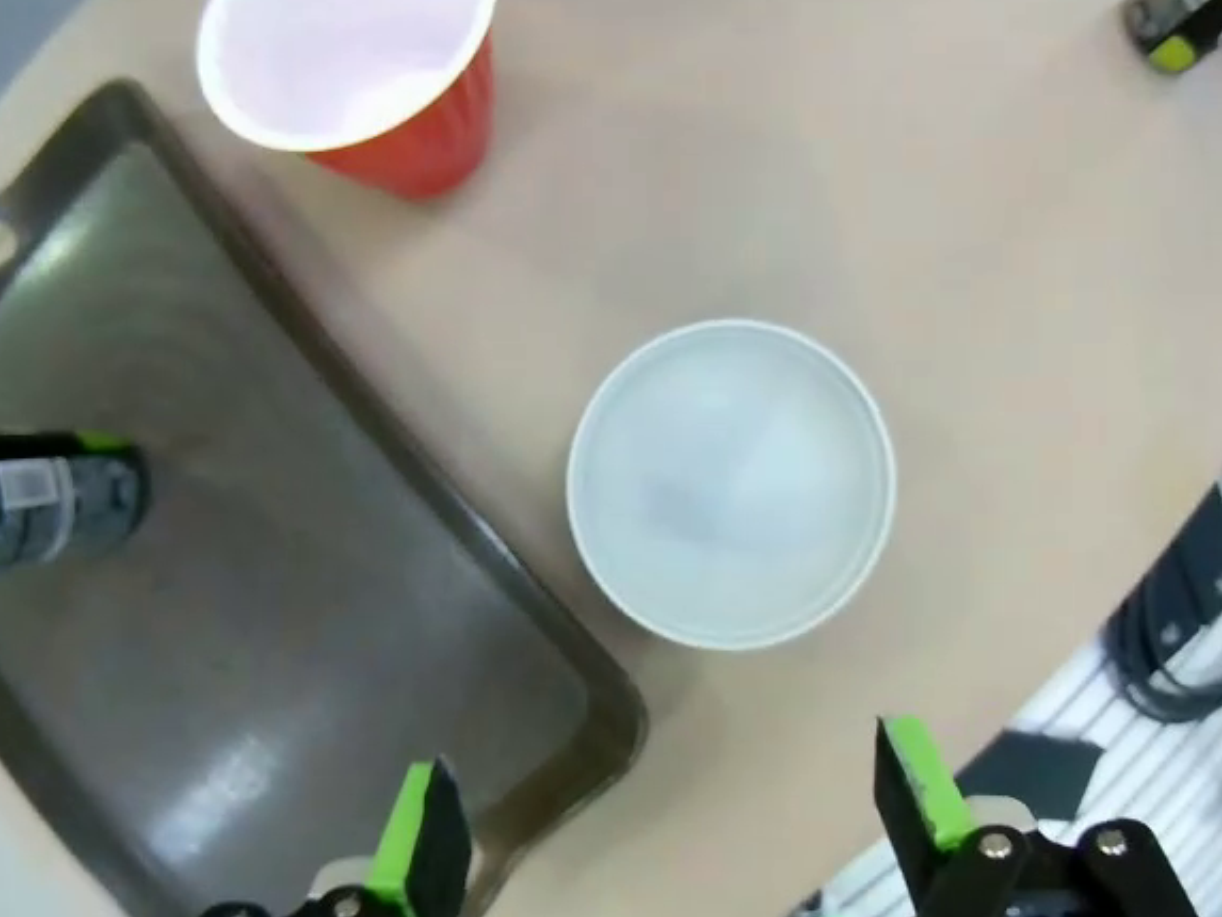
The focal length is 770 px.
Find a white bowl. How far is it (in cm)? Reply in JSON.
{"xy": [730, 483], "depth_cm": 29.6}
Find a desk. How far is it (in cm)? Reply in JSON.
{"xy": [971, 254], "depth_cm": 29.7}
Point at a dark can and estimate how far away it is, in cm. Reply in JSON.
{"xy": [43, 508], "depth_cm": 21.6}
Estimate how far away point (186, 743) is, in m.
0.296
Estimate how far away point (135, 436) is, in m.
0.282
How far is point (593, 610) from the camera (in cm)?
30.7
